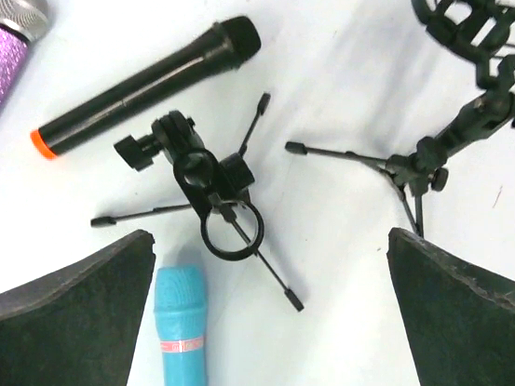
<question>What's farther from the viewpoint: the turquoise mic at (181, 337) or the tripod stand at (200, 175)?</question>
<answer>The turquoise mic.</answer>
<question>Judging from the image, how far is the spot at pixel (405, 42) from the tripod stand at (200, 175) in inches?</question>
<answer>13.6 inches.</answer>
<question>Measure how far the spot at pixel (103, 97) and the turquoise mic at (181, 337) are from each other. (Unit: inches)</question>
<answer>9.3 inches.</answer>
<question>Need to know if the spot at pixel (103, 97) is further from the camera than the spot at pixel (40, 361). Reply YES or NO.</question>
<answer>YES.</answer>
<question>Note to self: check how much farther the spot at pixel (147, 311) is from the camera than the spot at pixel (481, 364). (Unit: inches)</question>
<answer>11.7 inches.</answer>
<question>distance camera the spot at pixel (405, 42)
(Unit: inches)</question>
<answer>16.9 inches.</answer>
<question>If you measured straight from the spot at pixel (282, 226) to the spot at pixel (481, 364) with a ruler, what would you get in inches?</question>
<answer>12.2 inches.</answer>
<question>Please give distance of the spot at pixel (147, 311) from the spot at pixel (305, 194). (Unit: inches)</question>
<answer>7.4 inches.</answer>
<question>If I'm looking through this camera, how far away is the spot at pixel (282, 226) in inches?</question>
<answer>15.4 inches.</answer>
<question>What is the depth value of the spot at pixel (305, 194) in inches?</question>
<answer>15.7 inches.</answer>
